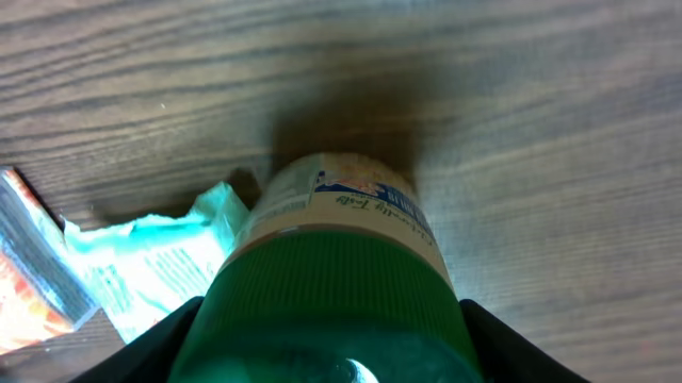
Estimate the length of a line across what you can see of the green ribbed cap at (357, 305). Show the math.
Physical size ~ 5.9 cm
Edge pixels: (201, 306), (458, 305)
Size in the image = sqrt((458 - 201)**2 + (306 - 305)**2) = 257 px
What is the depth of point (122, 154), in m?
0.14
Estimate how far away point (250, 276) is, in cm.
7.7
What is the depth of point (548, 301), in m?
0.15
